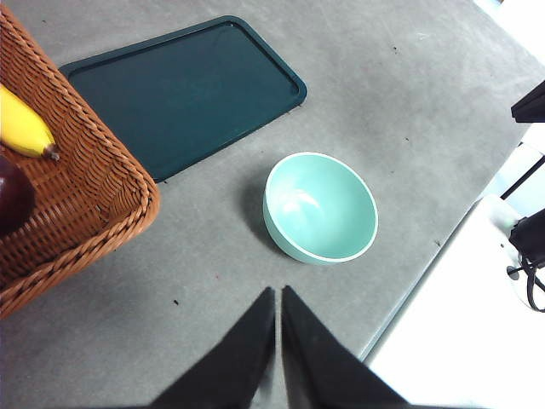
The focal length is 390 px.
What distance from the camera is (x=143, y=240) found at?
0.356 metres

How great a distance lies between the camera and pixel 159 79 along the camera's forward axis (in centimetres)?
44.8

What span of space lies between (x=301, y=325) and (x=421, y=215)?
439 mm

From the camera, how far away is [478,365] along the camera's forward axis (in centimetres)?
41.8

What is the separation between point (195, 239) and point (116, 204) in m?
0.080

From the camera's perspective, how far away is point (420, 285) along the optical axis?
44.5 cm

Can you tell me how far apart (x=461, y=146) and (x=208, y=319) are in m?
0.466

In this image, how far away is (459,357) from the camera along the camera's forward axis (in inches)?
16.30

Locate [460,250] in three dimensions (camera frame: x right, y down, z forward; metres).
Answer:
(0.228, 0.057, 0.489)

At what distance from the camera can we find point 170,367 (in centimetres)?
31.5

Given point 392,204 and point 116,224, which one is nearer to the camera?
point 116,224

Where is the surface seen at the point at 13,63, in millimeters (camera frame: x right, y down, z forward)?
(-240, -128, 350)

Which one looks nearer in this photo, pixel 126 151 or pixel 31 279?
pixel 31 279

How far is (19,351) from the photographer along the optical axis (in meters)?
0.285

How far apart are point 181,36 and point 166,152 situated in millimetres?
180

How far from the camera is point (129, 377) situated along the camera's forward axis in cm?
30.2

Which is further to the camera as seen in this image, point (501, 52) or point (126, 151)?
point (501, 52)
